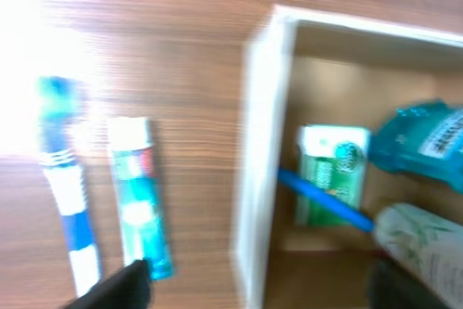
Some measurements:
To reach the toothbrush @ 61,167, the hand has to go left.
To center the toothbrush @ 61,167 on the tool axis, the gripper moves 0.161 m left and 0.034 m down.
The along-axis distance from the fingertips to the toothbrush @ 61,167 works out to 0.146 m.
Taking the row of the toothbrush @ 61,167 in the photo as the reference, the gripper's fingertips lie below it.
